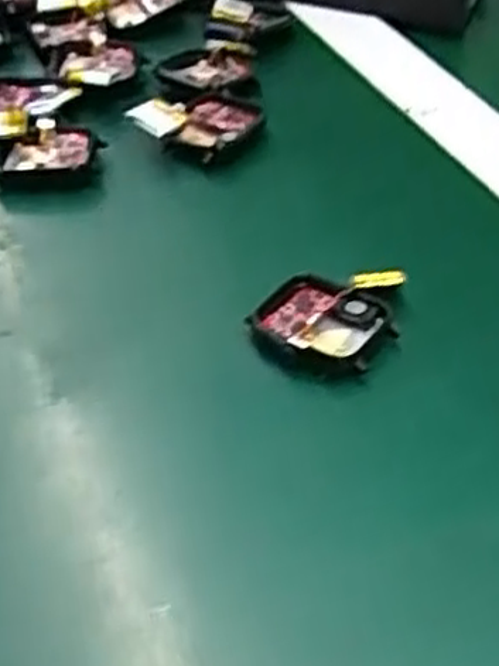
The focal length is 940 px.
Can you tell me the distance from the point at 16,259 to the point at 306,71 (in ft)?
0.630

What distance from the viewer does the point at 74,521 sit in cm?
28.5

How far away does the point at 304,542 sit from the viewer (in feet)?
0.921

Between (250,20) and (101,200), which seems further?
(250,20)

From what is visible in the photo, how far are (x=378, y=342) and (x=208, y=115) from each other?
0.522 ft

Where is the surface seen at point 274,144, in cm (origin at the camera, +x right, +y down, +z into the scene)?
(1.2, -8.5, 43.7)

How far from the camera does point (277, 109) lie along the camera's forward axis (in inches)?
17.75

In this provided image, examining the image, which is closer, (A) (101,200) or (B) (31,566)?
(B) (31,566)

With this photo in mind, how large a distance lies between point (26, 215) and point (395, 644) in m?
0.242

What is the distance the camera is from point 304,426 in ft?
1.010

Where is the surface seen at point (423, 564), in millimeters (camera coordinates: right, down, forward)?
(51, 67, 265)

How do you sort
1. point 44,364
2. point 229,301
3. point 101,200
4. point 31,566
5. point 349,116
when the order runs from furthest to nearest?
point 349,116
point 101,200
point 229,301
point 44,364
point 31,566

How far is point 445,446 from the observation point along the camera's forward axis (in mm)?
293

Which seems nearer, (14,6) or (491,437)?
(491,437)

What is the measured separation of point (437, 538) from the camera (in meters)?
0.270

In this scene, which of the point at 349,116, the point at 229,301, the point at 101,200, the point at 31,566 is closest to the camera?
the point at 31,566

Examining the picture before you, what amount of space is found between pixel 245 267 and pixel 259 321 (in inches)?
2.21

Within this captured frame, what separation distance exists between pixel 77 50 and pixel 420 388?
27.1 centimetres

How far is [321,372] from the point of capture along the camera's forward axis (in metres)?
0.315

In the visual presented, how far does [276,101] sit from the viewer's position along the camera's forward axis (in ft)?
1.494

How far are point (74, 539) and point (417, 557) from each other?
0.339ft

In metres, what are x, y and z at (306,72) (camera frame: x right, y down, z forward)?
(0.029, -0.128, 0.482)

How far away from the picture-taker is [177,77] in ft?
1.519
